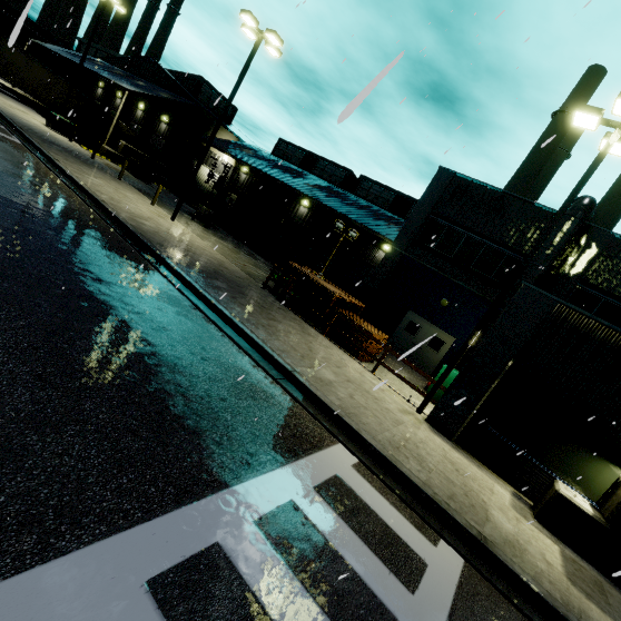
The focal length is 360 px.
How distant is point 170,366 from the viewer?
638 centimetres

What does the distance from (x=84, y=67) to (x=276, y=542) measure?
42849mm

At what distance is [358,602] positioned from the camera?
3871 millimetres

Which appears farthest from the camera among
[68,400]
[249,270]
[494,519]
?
[249,270]

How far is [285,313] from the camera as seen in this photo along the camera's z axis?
45.6ft

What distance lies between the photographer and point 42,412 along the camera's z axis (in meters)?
4.05

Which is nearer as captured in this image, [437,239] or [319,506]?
[319,506]

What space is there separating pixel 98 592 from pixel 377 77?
3.84 metres

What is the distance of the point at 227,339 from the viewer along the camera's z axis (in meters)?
8.96

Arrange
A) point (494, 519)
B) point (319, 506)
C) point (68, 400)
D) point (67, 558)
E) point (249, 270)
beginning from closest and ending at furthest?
point (67, 558), point (68, 400), point (319, 506), point (494, 519), point (249, 270)

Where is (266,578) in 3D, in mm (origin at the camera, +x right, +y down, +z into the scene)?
(-454, 2783, 3576)

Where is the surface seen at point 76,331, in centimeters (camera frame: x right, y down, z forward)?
(-377, 35, 585)

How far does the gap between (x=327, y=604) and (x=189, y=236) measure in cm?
1675

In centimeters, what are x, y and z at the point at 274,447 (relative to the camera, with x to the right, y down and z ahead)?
(-59, 227, 577)

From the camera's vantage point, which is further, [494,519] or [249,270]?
[249,270]

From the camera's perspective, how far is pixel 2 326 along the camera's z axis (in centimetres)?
503

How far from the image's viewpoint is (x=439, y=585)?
480cm

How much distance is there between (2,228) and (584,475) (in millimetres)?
15018

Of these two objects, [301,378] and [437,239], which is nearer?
[301,378]

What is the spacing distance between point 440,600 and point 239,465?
128 inches

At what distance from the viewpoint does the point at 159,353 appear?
6.60 m

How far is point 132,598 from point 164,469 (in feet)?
4.83

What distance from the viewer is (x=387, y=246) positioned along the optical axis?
2879 cm
